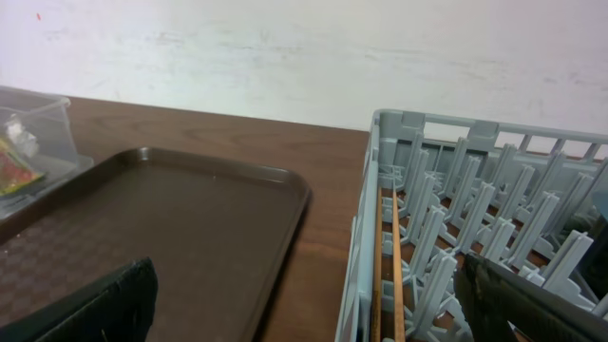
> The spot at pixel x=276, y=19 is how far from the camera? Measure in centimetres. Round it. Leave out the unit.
54
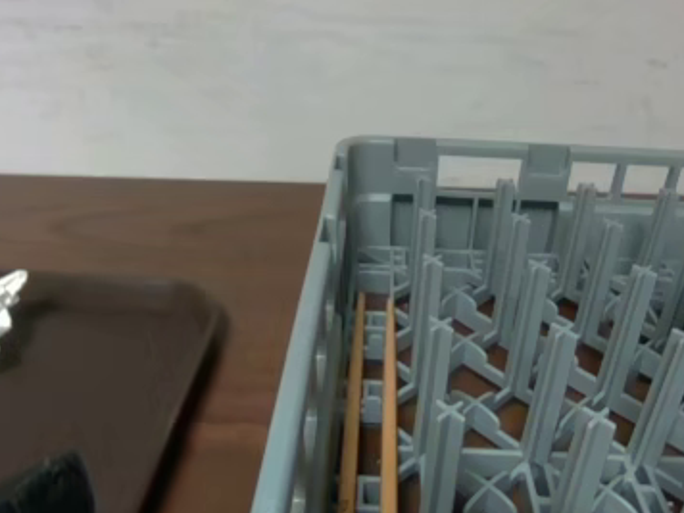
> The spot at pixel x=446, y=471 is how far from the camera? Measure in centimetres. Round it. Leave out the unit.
22
